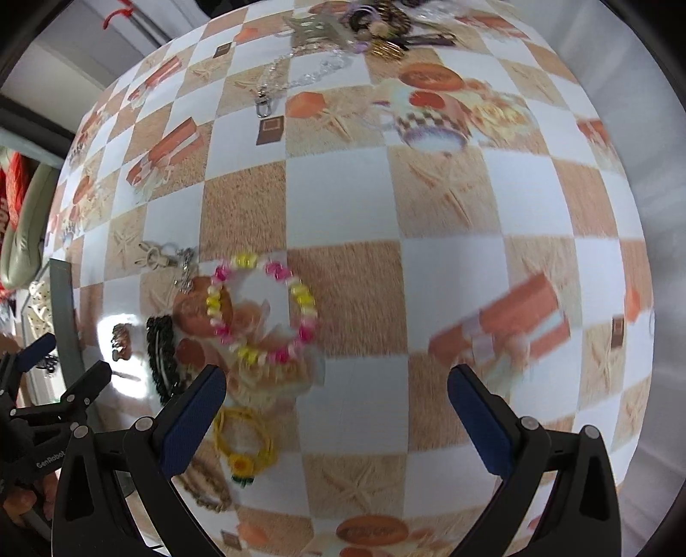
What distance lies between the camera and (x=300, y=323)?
151 millimetres

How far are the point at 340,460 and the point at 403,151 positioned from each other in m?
0.20

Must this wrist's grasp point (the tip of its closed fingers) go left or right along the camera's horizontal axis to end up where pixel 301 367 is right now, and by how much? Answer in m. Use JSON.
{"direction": "left", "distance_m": 0.021}

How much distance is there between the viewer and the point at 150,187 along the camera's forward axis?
0.18 meters

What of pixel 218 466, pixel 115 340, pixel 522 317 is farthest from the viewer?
pixel 115 340

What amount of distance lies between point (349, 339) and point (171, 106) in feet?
0.96

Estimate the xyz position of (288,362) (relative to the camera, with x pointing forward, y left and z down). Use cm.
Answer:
(15.0, 2.8, 4.1)

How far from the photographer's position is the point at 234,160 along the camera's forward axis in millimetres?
166

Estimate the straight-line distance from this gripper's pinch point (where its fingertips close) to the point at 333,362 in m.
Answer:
0.02

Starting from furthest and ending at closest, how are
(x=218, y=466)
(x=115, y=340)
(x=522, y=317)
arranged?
(x=115, y=340), (x=218, y=466), (x=522, y=317)

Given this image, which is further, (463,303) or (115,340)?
(115,340)

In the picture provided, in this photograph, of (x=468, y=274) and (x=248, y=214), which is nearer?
(x=468, y=274)

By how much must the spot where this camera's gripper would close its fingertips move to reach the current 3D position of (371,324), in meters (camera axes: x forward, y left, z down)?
(0.017, -0.018, -0.019)

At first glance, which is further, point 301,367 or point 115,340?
point 115,340

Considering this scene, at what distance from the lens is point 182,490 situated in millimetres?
159

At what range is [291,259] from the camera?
0.15 m

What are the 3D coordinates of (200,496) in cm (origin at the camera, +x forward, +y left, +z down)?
(15.6, 11.8, 17.8)

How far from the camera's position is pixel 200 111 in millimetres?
178

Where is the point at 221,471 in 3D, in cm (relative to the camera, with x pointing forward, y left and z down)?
(15.4, 8.7, 13.7)

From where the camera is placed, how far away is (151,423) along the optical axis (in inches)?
2.39

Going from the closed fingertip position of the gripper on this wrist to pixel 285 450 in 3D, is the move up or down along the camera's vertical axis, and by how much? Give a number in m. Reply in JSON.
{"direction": "down", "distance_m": 0.067}

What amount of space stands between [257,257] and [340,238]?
0.167ft

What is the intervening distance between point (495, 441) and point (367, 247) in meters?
0.12

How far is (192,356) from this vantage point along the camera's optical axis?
16.2 centimetres

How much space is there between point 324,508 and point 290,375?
0.347 feet

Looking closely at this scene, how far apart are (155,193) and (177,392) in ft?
0.55

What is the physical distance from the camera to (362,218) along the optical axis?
0.15m
